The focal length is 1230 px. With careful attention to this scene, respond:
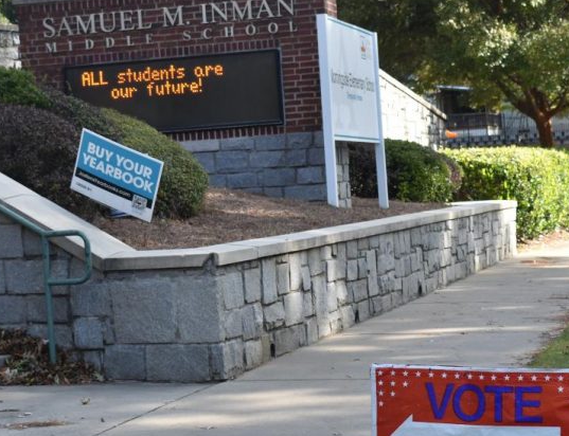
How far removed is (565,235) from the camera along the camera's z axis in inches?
926

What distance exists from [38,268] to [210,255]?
1.36 metres

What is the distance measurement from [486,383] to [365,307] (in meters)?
7.66

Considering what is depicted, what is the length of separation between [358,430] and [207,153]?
8.38 metres

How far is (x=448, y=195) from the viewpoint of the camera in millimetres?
18298

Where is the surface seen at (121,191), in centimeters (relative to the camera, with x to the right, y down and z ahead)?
(-123, -20, 926)

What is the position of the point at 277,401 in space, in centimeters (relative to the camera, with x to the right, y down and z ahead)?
(-5, 116, 771)

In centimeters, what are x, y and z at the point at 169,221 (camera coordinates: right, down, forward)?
(-103, 3, 1091)

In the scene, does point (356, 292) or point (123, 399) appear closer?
point (123, 399)

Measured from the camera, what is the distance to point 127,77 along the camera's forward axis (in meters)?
14.7

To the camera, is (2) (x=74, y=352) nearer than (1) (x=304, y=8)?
Yes

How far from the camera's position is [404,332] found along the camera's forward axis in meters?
10.6

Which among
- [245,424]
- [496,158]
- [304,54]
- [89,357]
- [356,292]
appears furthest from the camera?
[496,158]

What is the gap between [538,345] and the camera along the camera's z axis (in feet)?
30.6

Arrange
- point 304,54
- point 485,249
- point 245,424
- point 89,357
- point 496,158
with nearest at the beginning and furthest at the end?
point 245,424 → point 89,357 → point 304,54 → point 485,249 → point 496,158

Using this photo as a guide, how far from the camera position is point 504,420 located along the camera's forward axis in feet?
13.4

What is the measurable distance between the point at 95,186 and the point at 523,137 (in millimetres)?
33008

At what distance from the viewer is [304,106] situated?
1454cm

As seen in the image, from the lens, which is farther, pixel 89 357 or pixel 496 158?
pixel 496 158

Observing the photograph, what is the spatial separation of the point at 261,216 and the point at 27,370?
4.15m

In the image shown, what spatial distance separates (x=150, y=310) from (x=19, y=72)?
13.2ft

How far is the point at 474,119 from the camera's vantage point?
54.0 metres

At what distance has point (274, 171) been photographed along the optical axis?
48.3ft
